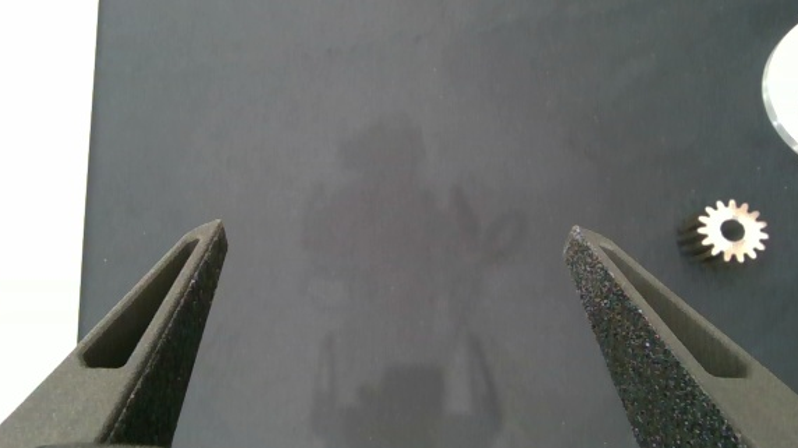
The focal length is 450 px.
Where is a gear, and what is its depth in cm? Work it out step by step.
Pixel: (723, 236)
Edges: (722, 258), (728, 203)
Span in pixels = √((728 − 722)² + (258 − 203)²) = 55 px
Real span ≈ 3.8 cm
Distance from the camera = focal length × real span / span in pixels = 450 × 3.8 / 55 = 31.1 cm
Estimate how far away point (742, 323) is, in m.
0.305
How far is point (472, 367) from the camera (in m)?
0.319
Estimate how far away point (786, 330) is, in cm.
30.1
